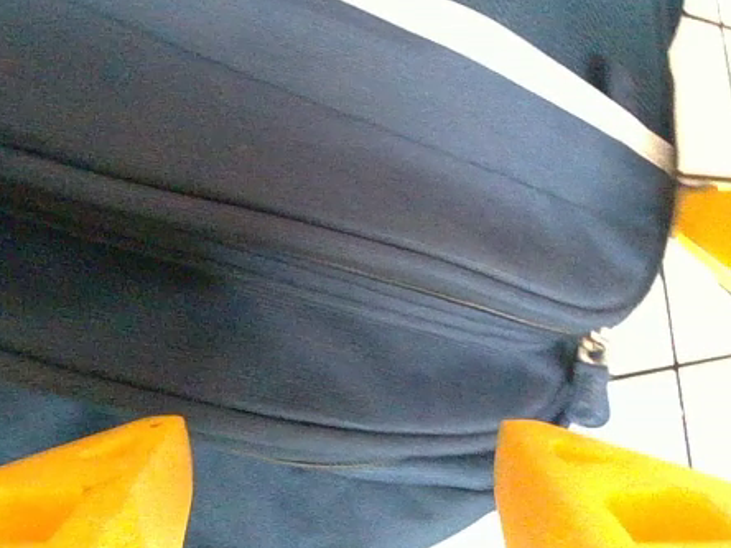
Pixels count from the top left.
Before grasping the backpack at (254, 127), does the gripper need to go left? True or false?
True
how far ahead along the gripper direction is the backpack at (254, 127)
4.7 centimeters
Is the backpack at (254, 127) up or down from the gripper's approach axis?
Up
